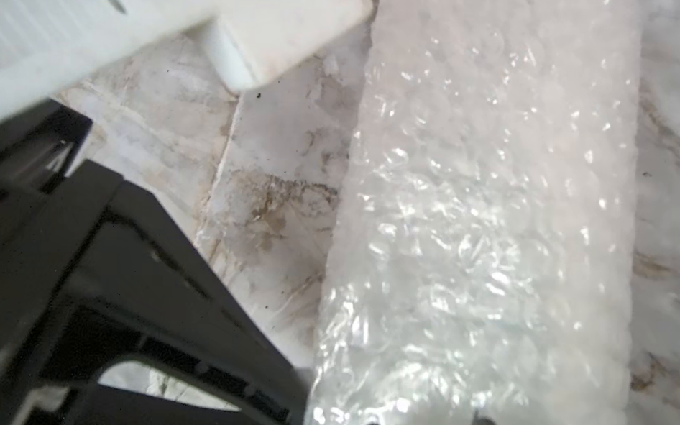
Of the two, the wrap seen at (487, 165) and the spot at pixel (309, 243), which one is farther back? Answer in a sentence.
=> Given the wrap seen at (487, 165) and the spot at pixel (309, 243), the farther one from the lens is the spot at pixel (309, 243).
How much distance separates the camera from the spot at pixel (508, 167)? Answer in a sentence.
=> Measured from the camera, the spot at pixel (508, 167) is 12.3 cm away.
Distance of the spot at pixel (214, 249) relative to the wrap seen at (487, 165)? Answer in a sentence.
=> The actual distance between the wrap seen at (487, 165) and the spot at pixel (214, 249) is close to 14.3 cm.
What's the range from the camera to the spot at pixel (214, 249)? Answer in a sentence.
=> In camera coordinates, the spot at pixel (214, 249) has a depth of 22.9 cm.
Looking at this photo, would you say the spot at pixel (214, 147) is nearer to the camera than the spot at pixel (550, 110)? Return a boolean.
=> false
What depth would a depth sensor at the camera report for the spot at pixel (678, 116)? Answer in a sentence.
=> Measured from the camera, the spot at pixel (678, 116) is 15.0 cm away.
